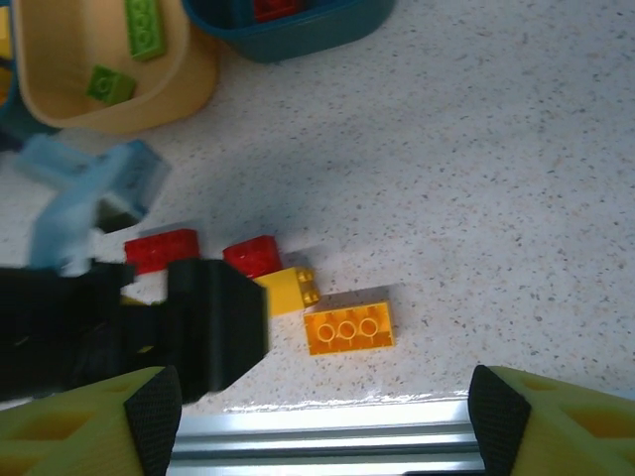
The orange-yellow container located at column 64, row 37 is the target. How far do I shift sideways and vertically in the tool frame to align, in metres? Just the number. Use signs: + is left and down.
[0.242, -0.085]
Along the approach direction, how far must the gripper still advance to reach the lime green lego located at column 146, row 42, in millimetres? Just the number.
325
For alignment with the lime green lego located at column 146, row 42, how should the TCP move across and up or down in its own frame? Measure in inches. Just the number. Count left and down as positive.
[6.3, -3.2]
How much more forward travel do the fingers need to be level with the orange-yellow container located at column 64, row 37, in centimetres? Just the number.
34.1
